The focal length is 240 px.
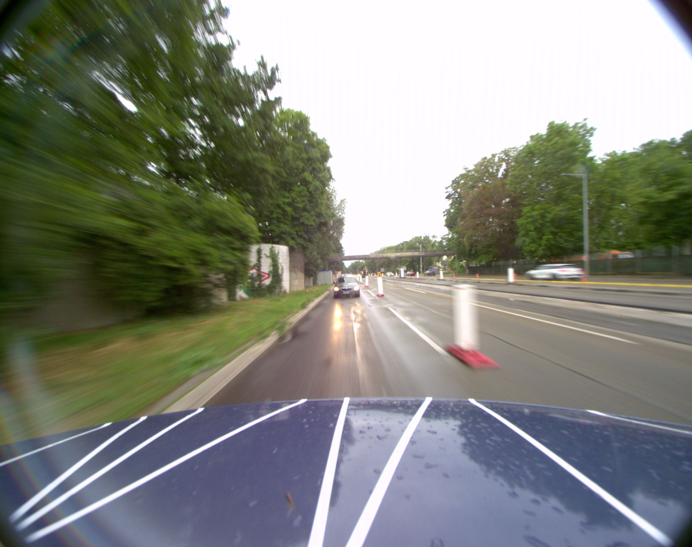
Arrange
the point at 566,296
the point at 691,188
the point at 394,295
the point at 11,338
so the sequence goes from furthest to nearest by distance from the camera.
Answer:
the point at 691,188, the point at 394,295, the point at 566,296, the point at 11,338

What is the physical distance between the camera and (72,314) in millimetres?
6469

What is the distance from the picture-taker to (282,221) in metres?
21.4

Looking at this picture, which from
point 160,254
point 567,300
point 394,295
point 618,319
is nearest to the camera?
point 160,254

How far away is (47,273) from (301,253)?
2017cm

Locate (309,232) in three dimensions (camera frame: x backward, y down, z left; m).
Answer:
(-25.01, -4.53, 3.92)

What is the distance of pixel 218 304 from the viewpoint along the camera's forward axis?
1000 centimetres

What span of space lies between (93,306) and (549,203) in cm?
4363

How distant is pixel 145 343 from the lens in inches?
214

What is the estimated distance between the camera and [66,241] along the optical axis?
8.05 ft

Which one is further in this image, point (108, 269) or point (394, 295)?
point (394, 295)

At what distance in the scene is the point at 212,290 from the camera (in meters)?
9.96

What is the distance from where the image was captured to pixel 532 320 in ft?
24.1

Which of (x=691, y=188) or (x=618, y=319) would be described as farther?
(x=691, y=188)

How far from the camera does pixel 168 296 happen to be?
8.45m

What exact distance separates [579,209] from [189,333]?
3978 cm

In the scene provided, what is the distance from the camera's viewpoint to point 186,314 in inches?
385

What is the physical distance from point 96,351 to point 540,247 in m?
39.4

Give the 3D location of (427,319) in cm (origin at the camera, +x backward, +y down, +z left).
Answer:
(-821, 144, -270)

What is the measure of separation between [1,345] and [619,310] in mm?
14182

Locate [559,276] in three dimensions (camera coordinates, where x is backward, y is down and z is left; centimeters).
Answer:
(-2027, 2, -1772)

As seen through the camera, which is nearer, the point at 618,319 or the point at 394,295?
the point at 618,319

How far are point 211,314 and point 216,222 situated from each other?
3.60 meters
